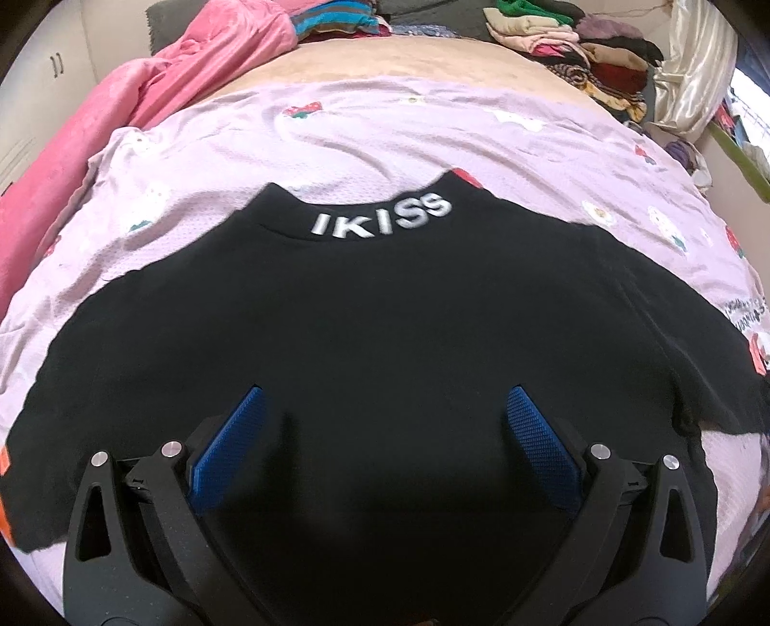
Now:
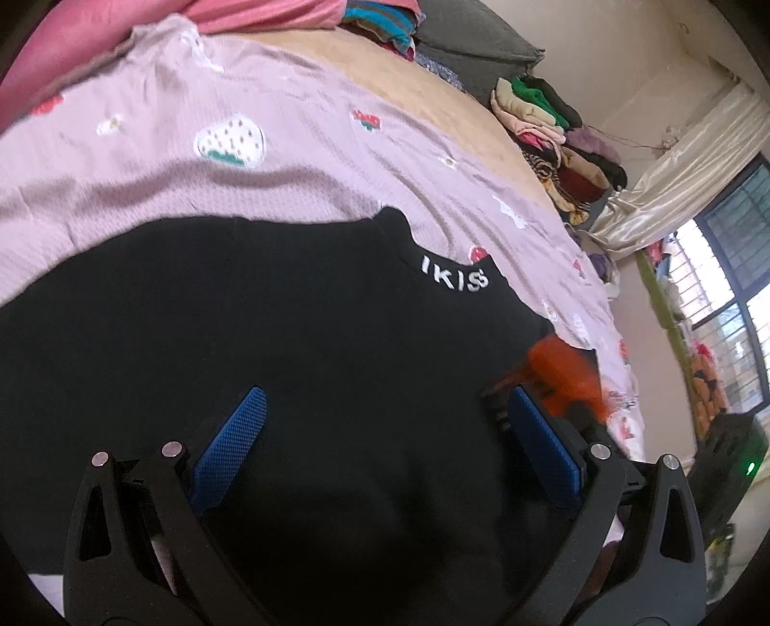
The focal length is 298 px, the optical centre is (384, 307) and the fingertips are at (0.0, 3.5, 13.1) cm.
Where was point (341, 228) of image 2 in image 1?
[210, 235]
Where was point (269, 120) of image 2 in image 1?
[180, 172]
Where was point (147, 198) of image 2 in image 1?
[93, 285]
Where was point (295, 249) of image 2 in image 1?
[165, 277]
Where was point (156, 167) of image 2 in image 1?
[86, 263]
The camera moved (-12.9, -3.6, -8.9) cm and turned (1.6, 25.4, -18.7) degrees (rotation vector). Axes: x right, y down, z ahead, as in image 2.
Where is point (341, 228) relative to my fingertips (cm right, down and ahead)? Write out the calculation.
In image 1: (210, 235)
Lens distortion: too large to triangulate
Estimated depth ≈ 20.0 cm
Right of the camera ≈ -3.0 cm
Down from the camera ≈ -5.5 cm
From the fingertips = (right, down, depth) − fingertips = (-3.0, -5.5, 20.0) − (0.0, 3.5, 13.1) = (-3.0, -9.0, 6.9) cm
Would the fingertips close on that exact spot? no
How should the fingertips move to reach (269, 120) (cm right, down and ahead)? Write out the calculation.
In image 1: (180, 172)
Lens distortion: too large to triangulate
Estimated depth ≈ 22.0 cm
Right of the camera ≈ -10.7 cm
Down from the camera ≈ -17.2 cm
From the fingertips = (right, down, depth) − fingertips = (-10.7, -17.2, 22.0) − (0.0, 3.5, 13.1) = (-10.7, -20.7, 8.9) cm
Would the fingertips close on that exact spot? no
